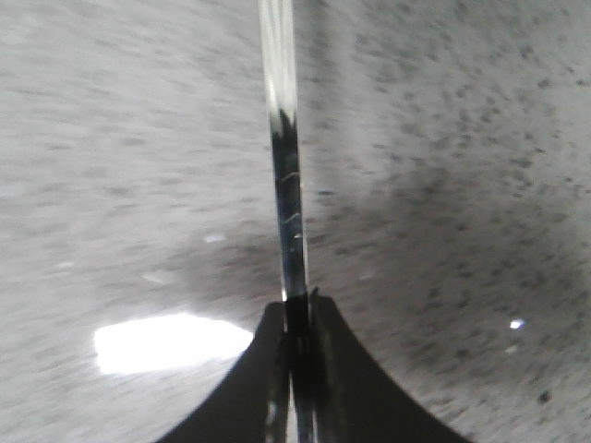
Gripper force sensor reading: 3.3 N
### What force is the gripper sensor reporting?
The gripper force sensor is reporting 3.3 N.

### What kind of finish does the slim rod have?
Smooth, shiny and reflective

### Is it the point at (472, 190) or the slim shiny silver utensil at (284, 157) that's closer to the camera? Answer in a sentence.
Of the slim shiny silver utensil at (284, 157) and the point at (472, 190), the one nearer the lens is the slim shiny silver utensil at (284, 157).

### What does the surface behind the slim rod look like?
It is a grey, speckled surface with light and dark patches.

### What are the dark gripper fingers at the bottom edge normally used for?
They are normally used for grasping and holding objects.

